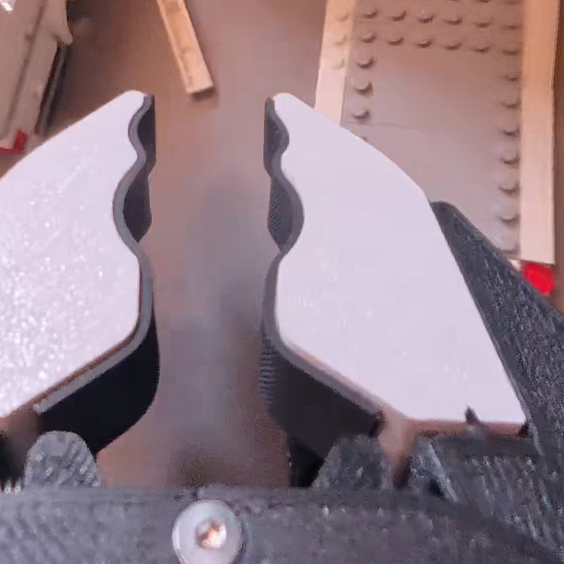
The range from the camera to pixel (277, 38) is 17.1 cm.
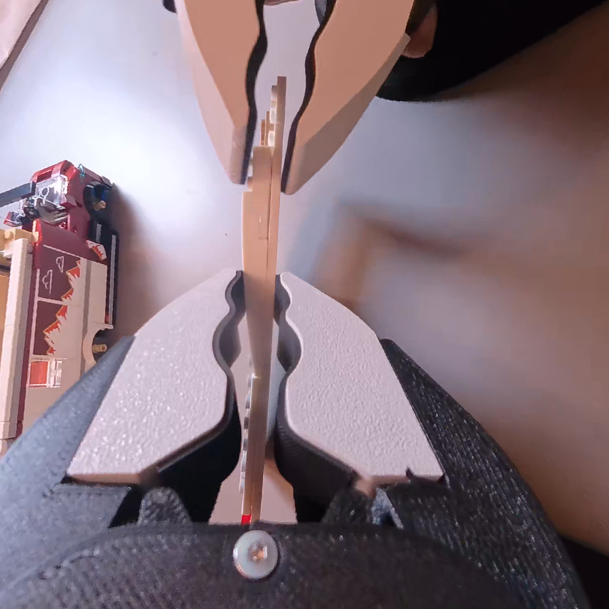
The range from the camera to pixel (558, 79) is 18.0 cm.
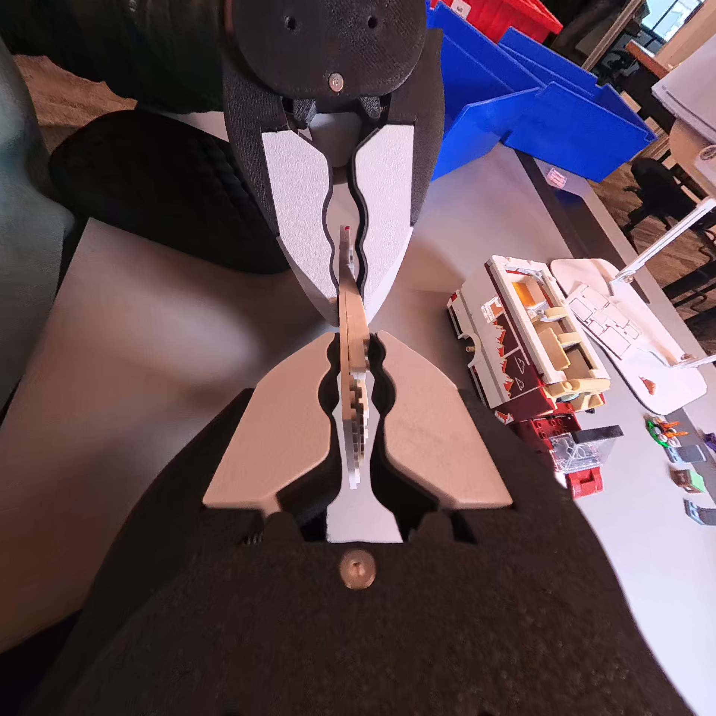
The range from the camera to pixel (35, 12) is 20.2 cm.
